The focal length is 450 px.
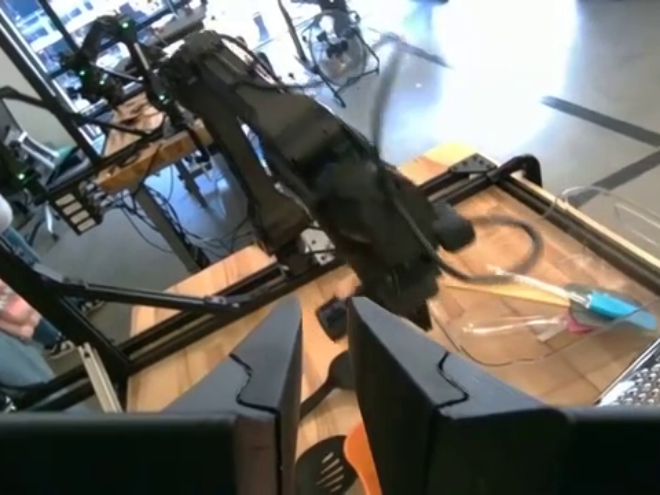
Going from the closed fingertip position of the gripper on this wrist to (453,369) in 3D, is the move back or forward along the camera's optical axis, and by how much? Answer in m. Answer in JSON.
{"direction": "back", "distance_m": 0.038}

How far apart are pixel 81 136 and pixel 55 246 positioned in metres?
1.824

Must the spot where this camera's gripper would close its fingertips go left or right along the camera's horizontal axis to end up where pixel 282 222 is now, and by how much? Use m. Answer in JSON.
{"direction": "left", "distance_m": 0.075}

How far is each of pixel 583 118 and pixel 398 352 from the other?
2530 mm

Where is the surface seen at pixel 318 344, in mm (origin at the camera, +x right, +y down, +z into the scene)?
(-19, 145, 672)

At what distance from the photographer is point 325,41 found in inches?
140.20

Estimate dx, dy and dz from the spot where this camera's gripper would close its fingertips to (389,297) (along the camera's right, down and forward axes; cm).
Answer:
(5.5, 3.0, 32.1)

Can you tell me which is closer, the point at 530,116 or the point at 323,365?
the point at 323,365

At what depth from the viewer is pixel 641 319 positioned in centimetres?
51.2

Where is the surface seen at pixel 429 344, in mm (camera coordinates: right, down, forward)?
(17, 17, 81)

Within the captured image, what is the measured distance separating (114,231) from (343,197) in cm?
287.1

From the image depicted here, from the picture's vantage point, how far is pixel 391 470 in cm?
8.2

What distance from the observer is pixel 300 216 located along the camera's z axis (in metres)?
0.704

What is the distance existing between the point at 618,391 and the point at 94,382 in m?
0.701

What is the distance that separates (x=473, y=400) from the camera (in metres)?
0.062

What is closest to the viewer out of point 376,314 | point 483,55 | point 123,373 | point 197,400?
point 197,400

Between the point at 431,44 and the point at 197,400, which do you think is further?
the point at 431,44

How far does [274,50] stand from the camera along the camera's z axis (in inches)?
145.04

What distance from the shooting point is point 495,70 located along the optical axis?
2.885 metres

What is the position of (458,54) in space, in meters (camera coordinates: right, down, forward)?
(0.915, -1.387, 3.276)

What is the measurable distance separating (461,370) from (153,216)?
5.953ft

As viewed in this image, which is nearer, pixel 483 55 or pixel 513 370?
pixel 513 370

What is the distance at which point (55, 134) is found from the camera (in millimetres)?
3447

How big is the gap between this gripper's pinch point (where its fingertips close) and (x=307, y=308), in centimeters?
63.1

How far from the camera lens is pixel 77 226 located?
1.718 m

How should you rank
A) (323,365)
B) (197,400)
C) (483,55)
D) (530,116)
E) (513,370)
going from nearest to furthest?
(197,400)
(513,370)
(323,365)
(530,116)
(483,55)

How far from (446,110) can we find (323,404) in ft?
8.269
